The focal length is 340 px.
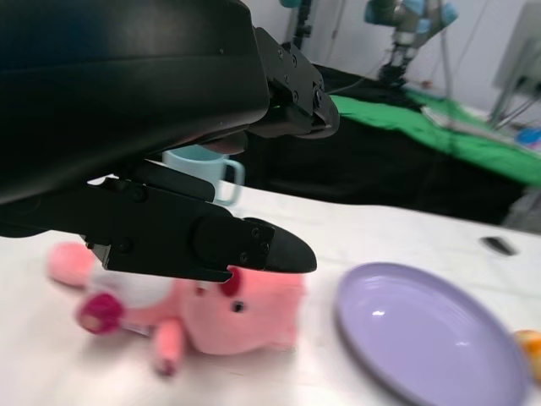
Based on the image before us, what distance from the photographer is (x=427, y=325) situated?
39.4cm

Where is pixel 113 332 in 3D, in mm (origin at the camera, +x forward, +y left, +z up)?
(296, 144, -116)

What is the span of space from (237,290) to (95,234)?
0.179 m

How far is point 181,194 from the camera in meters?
0.109

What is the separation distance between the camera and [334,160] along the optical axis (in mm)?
945

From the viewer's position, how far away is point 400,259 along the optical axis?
0.522 m

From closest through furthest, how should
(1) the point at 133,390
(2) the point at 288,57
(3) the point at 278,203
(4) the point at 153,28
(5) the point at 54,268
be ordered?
(4) the point at 153,28
(2) the point at 288,57
(1) the point at 133,390
(5) the point at 54,268
(3) the point at 278,203

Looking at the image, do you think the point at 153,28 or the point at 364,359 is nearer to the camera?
the point at 153,28

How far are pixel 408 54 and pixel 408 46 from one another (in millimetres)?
49

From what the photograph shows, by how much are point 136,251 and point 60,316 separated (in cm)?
27.3

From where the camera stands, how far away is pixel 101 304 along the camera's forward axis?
259mm

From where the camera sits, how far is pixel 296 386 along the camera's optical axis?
294mm

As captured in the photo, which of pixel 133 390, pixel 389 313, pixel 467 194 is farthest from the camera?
pixel 467 194

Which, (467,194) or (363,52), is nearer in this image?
(467,194)

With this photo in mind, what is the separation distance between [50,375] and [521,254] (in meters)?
0.743

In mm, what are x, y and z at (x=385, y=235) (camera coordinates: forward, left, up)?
(579, -191, -56)

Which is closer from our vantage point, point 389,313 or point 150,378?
point 150,378

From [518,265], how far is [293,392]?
1.703 feet

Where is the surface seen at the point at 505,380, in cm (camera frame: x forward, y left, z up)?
(33.4, -23.2, -17.9)

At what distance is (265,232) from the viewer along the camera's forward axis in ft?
0.407

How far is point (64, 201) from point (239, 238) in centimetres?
5.4

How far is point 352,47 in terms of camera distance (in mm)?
1872

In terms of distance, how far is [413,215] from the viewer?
26.72 inches
